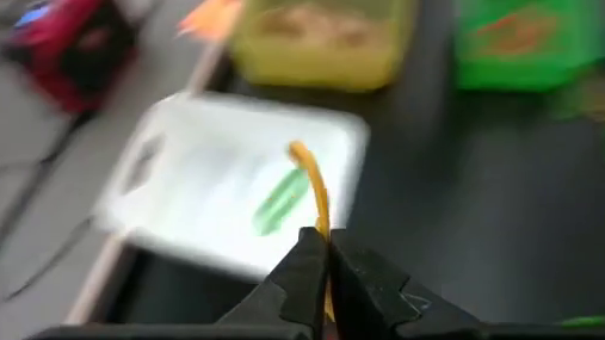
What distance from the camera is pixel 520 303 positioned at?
1.038 feet

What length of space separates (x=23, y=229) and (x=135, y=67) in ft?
2.63

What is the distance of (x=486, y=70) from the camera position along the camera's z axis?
39.9 cm

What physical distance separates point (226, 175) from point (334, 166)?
13.2cm

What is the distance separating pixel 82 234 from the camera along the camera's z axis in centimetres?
132.8

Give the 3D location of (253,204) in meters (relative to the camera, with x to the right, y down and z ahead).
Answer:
(-0.049, 0.034, 0.380)

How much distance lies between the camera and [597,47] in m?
0.43

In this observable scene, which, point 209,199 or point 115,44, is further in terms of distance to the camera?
point 115,44

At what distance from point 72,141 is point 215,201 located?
1.44m

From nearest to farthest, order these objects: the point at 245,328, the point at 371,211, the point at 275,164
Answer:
the point at 245,328
the point at 371,211
the point at 275,164

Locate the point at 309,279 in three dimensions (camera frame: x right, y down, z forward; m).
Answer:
(0.001, 0.021, 0.073)

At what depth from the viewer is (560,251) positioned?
1.092 feet

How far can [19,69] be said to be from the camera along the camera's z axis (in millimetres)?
1325

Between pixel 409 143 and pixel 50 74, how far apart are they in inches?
55.73

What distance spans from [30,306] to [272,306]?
1.52 m

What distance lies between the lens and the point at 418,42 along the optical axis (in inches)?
18.44

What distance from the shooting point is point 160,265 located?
1.211 feet

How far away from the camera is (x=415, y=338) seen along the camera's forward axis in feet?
0.17

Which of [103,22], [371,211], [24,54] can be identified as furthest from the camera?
[103,22]

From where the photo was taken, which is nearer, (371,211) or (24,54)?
(371,211)

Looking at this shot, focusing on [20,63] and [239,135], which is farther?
[20,63]

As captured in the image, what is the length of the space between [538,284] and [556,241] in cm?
4.4

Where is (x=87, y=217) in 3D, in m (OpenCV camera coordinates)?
(-0.775, 0.172, 1.361)
